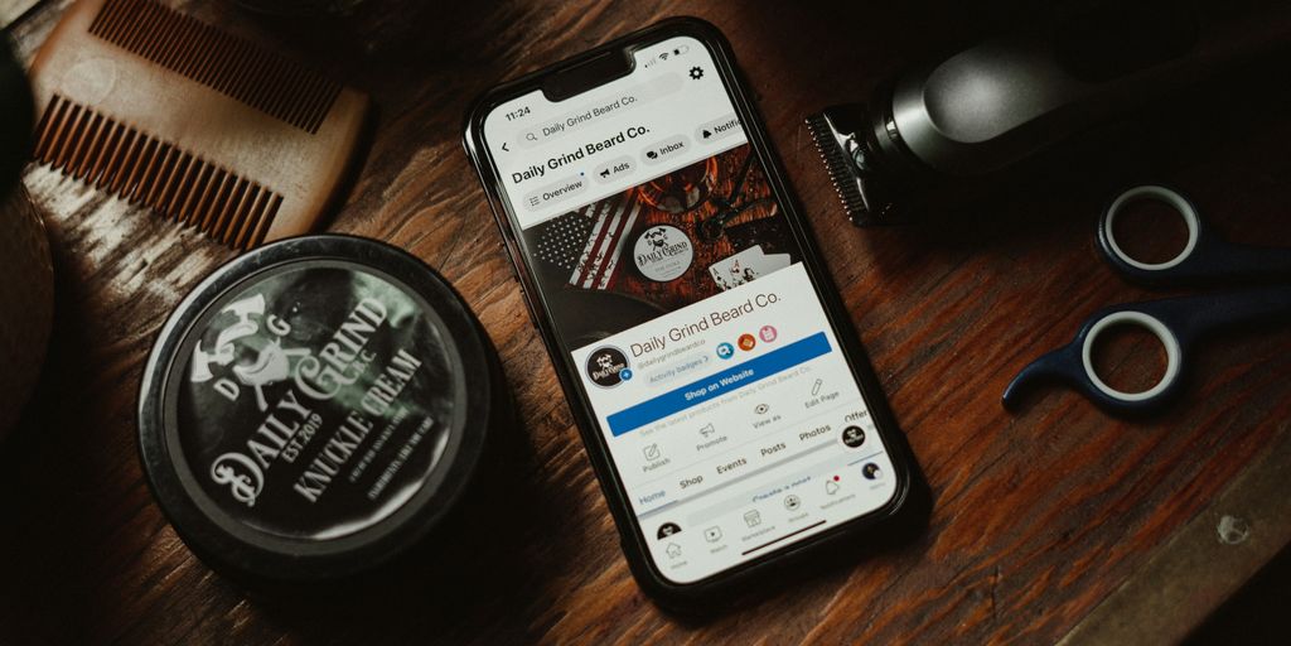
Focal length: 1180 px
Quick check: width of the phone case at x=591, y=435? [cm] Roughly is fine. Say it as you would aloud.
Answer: Eight centimetres
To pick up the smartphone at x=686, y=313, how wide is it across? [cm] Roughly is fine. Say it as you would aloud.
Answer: Eight centimetres
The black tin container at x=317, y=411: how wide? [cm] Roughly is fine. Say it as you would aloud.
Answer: Nine centimetres
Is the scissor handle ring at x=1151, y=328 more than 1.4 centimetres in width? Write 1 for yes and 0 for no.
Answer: 1
